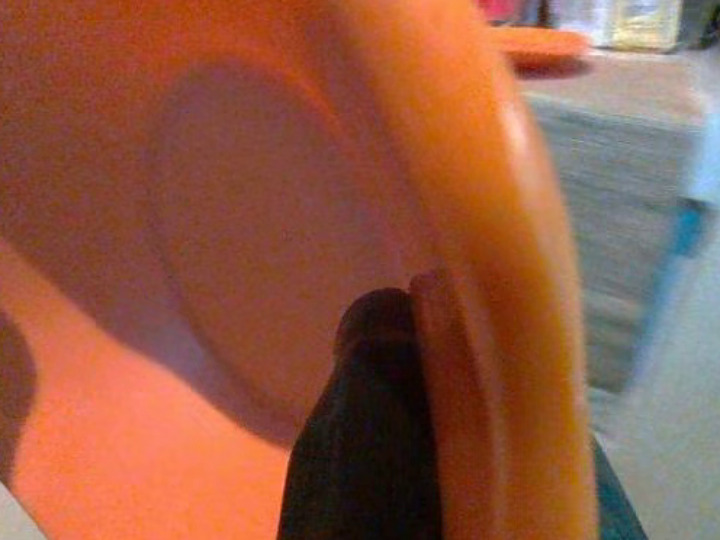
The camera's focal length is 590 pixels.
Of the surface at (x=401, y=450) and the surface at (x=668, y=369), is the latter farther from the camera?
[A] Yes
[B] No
A
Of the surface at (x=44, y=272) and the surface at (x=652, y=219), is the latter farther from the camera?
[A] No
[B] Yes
B
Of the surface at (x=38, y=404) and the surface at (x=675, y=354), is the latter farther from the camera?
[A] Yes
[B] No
A
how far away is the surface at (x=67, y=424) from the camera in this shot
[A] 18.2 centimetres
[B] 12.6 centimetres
A
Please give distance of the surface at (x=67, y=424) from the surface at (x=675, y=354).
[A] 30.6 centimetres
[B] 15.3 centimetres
A
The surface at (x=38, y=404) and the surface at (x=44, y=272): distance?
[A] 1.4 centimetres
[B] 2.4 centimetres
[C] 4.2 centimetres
C
